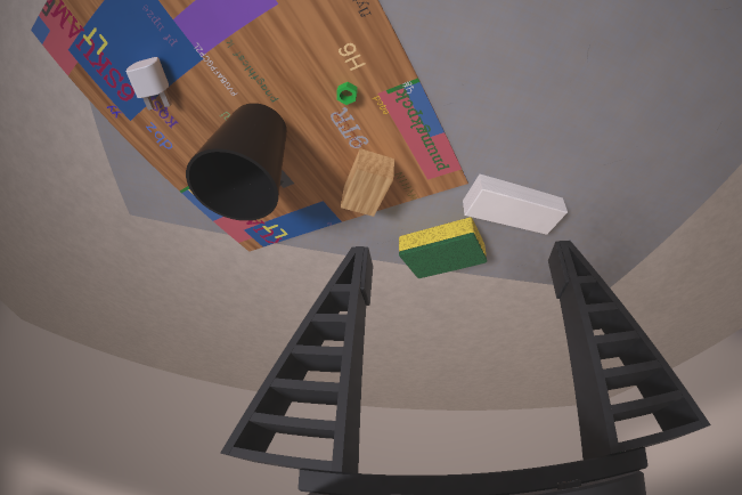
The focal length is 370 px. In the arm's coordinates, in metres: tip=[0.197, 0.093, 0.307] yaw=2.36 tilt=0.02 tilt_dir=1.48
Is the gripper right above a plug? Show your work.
Plug: at (149, 81)
Going straight down, the gripper lands at: (435, 22)
Gap right in the picture ≈ -0.247 m
Gap up in the picture ≈ -0.004 m
Picture right, in the arm's axes = (cos(yaw), sin(yaw)) = (cos(2.36), sin(2.36)) = (-0.710, 0.704)
Picture up, in the arm's axes = (-sin(yaw), cos(yaw)) = (-0.704, -0.710)
Move = gap right × picture right + gap up × picture up = -0.247 × (-0.710, 0.704) + (-0.004) × (-0.704, -0.710) = (0.178, -0.171) m
Goal = tip + move = (0.197, 0.093) + (0.178, -0.171) = (0.375, -0.078) m
Length of the move = √(0.178² + (-0.171)²) = 0.247 m
Lined up (within 0.02 m)? 0.247 ≥ 0.02, so no
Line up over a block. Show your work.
Block: at (367, 183)
Going straight down, the gripper lands at: (435, 22)
Gap right in the picture ≈ -0.066 m
Gap up in the picture ≈ -0.138 m
Picture right, in the arm's axes = (cos(yaw), sin(yaw)) = (cos(2.36), sin(2.36)) = (-0.710, 0.704)
Picture up, in the arm's axes = (-sin(yaw), cos(yaw)) = (-0.704, -0.710)
Move = gap right × picture right + gap up × picture up = -0.066 × (-0.710, 0.704) + (-0.138) × (-0.704, -0.710) = (0.144, 0.052) m
Goal = tip + move = (0.197, 0.093) + (0.144, 0.052) = (0.341, 0.145) m
Length of the move = √(0.144² + 0.052²) = 0.153 m
Already lined up (within 0.02 m)? 0.153 ≥ 0.02, so no
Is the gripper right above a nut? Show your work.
Nut: at (343, 97)
Going straight down, the gripper lands at: (435, 22)
Gap right in the picture ≈ -0.079 m
Gap up in the picture ≈ -0.060 m
Picture right, in the arm's axes = (cos(yaw), sin(yaw)) = (cos(2.36), sin(2.36)) = (-0.710, 0.704)
Picture up, in the arm's axes = (-sin(yaw), cos(yaw)) = (-0.704, -0.710)
Move = gap right × picture right + gap up × picture up = -0.079 × (-0.710, 0.704) + (-0.060) × (-0.704, -0.710) = (0.098, -0.013) m
Goal = tip + move = (0.197, 0.093) + (0.098, -0.013) = (0.295, 0.080) m
Length of the move = √(0.098² + (-0.013)²) = 0.099 m
Lined up (within 0.02 m)? 0.099 ≥ 0.02, so no
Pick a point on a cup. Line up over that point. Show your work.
Cup: at (235, 175)
Going straight down, the gripper lands at: (435, 22)
Gap right in the picture ≈ -0.189 m
Gap up in the picture ≈ -0.108 m
Picture right, in the arm's axes = (cos(yaw), sin(yaw)) = (cos(2.36), sin(2.36)) = (-0.710, 0.704)
Picture up, in the arm's axes = (-sin(yaw), cos(yaw)) = (-0.704, -0.710)
Move = gap right × picture right + gap up × picture up = -0.189 × (-0.710, 0.704) + (-0.108) × (-0.704, -0.710) = (0.210, -0.056) m
Goal = tip + move = (0.197, 0.093) + (0.210, -0.056) = (0.407, 0.037) m
Length of the move = √(0.210² + (-0.056)²) = 0.217 m
Already lined up (within 0.02 m)? 0.217 ≥ 0.02, so no
